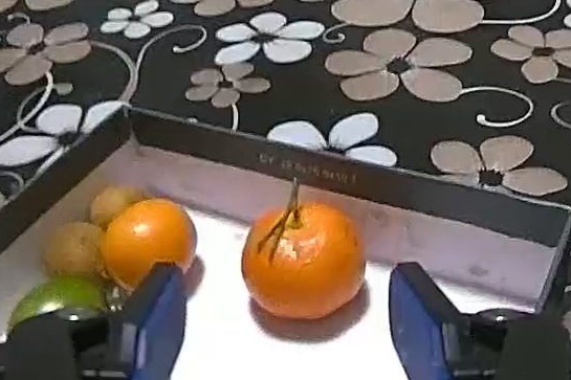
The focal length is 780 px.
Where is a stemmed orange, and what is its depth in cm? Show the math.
Pixel: (303, 262)
Endpoints: (252, 304), (353, 221)
Apparent size = sqrt((353 - 252)^2 + (304 - 221)^2) = 131 px
Real size: about 4.1 cm
Distance = focal length * real size / apparent size = 780 * 4.1 / 131 = 24.4 cm
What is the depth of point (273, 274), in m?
0.23
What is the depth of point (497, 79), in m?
0.36
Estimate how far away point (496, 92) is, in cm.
35.2
